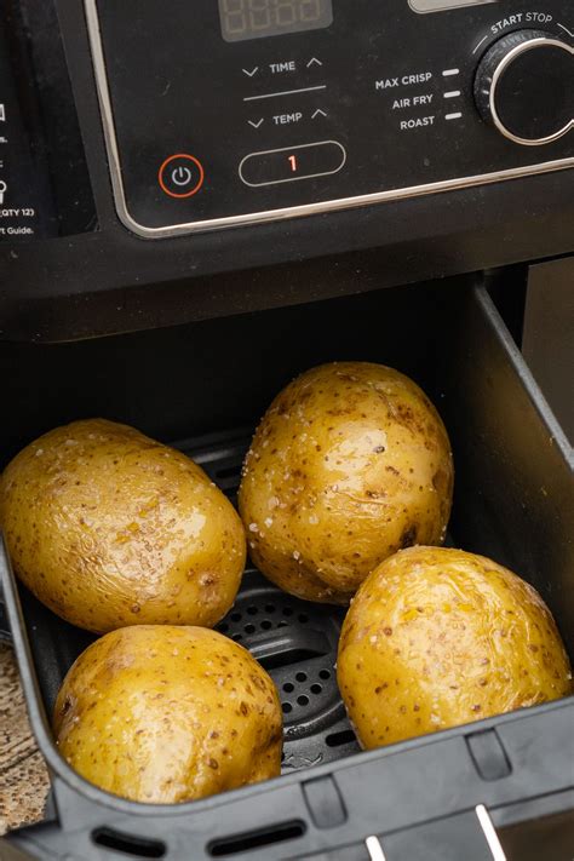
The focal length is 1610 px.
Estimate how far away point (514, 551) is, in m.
0.633
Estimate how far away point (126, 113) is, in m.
0.519
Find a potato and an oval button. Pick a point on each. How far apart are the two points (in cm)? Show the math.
Potato: at (343, 478), depth: about 62.0 cm
Oval button: at (292, 164), depth: about 53.6 cm
Difference across the image: about 10.9 cm
Depth difference = 62.0 - 53.6 = 8.4 cm
Straight-line distance = sqrt(difference across the image^2 + depth difference^2) = sqrt(10.9^2 + 8.4^2) = 13.8 cm
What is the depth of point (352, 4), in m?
0.519
